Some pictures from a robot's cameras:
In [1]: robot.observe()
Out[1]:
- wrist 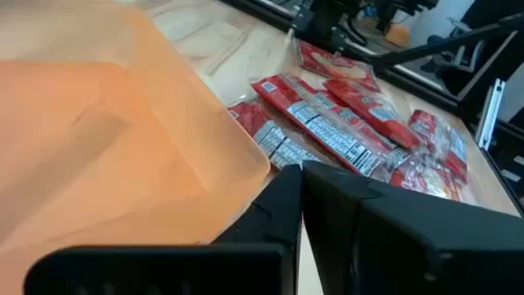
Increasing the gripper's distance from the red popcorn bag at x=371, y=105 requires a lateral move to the left.
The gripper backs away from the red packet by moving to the left.
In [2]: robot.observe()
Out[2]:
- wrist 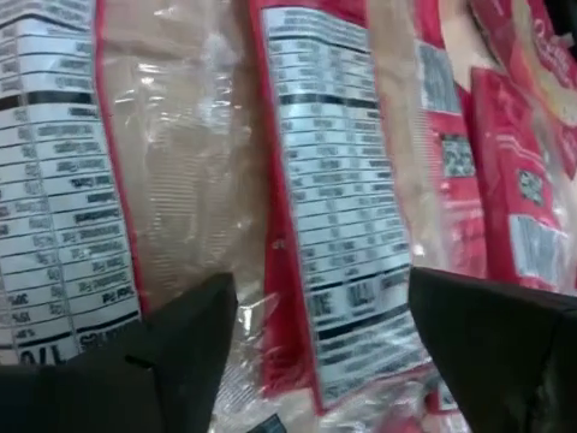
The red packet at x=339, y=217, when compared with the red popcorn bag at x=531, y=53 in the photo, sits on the left.
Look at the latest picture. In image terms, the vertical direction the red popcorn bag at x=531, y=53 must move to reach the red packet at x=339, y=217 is down.
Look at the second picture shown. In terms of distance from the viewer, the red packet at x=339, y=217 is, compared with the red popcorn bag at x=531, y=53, closer.
